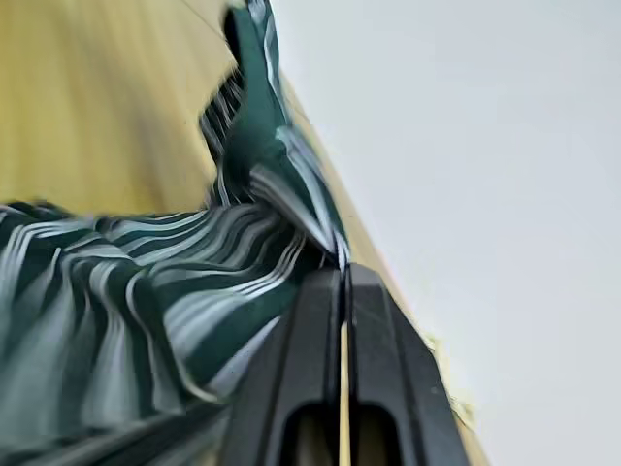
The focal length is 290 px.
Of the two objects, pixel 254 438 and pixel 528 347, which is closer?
pixel 254 438

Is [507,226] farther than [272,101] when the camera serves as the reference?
Yes

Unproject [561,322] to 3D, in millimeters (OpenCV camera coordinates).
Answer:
(504, 153, 610)

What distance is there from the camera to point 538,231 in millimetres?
652

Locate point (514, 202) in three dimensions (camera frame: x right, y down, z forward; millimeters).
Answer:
(450, -107, 678)

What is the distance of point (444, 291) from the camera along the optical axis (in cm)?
72.1

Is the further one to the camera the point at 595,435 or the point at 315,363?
the point at 595,435

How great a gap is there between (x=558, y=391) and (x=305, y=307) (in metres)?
0.765

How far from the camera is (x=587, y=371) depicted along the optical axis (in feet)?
1.891

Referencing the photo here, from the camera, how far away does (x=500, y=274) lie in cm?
67.4

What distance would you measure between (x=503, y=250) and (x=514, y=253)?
0.023m

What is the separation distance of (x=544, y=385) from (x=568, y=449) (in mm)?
122

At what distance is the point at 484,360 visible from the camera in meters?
0.661

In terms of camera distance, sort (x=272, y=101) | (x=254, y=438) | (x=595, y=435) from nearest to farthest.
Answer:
1. (x=254, y=438)
2. (x=272, y=101)
3. (x=595, y=435)

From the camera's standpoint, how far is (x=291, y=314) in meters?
0.071

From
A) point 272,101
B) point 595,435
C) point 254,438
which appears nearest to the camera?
point 254,438

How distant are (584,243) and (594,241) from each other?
0.017 meters

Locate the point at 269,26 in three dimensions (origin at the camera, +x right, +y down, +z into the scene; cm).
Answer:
(-2.9, -13.2, 17.4)

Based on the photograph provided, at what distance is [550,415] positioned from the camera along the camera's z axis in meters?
0.592

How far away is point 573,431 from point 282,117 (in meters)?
0.795

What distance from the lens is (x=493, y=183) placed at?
2.299 ft

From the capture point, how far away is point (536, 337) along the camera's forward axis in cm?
62.5

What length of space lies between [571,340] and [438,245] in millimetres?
324
